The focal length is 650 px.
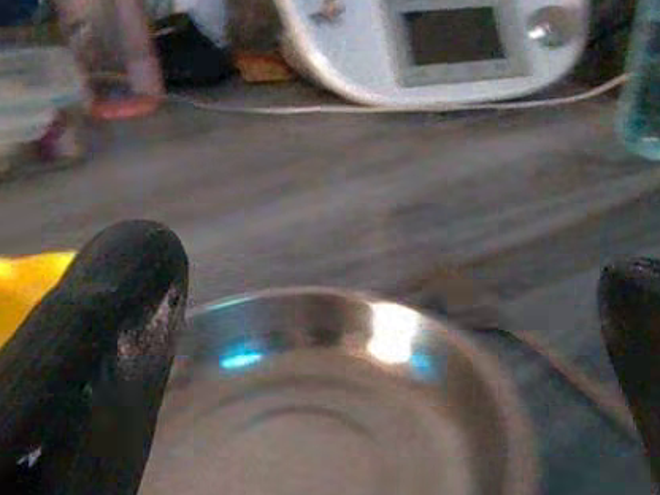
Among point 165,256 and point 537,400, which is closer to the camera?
point 165,256

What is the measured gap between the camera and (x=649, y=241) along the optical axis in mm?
372

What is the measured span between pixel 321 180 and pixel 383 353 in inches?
8.05

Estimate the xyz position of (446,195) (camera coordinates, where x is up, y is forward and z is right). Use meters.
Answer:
(0.035, 0.426, 0.077)

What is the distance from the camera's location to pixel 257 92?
0.614 m

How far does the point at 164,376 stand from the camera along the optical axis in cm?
9.5

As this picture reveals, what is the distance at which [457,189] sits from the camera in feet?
1.418

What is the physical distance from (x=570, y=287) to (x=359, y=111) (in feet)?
0.949

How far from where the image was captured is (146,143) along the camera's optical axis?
1.687ft

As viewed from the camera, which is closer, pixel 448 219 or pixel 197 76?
pixel 448 219

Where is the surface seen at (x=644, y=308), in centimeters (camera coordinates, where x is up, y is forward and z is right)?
(-0.8, 8.7, 4.3)

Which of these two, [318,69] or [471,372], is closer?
[471,372]

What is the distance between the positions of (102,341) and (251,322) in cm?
20.8

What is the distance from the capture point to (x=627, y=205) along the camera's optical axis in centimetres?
41.1

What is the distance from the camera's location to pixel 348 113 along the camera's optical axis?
0.563m

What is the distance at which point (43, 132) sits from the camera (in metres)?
0.435

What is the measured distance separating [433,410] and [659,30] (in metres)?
0.334

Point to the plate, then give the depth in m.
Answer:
(316,467), 0.241 m
